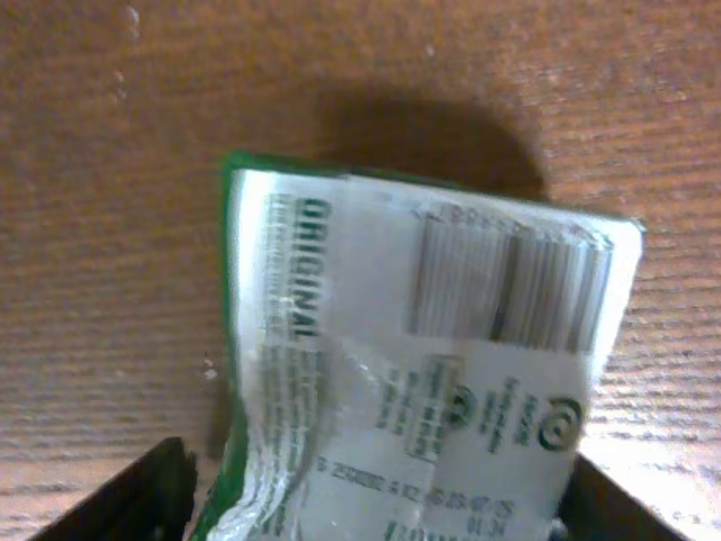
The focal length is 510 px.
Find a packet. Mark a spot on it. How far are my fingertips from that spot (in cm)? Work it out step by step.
Where the fingertips would meet: at (337, 466), depth: about 9.5 cm
Packet: at (427, 297), depth: about 6.2 cm
Ahead = object depth - fingertip depth = 6.2 - 9.5 = -3.3 cm
Right of the fingertips: about 1.1 cm
Down from the fingertips: about -3.3 cm
Total distance = sqrt(ahead^2 + right^2 + down^2) = sqrt((-3.3)^2 + 1.1^2 + (-3.3)^2) = 4.8 cm
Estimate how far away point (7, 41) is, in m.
0.091
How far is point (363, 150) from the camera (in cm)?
9.0
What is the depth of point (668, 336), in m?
0.093
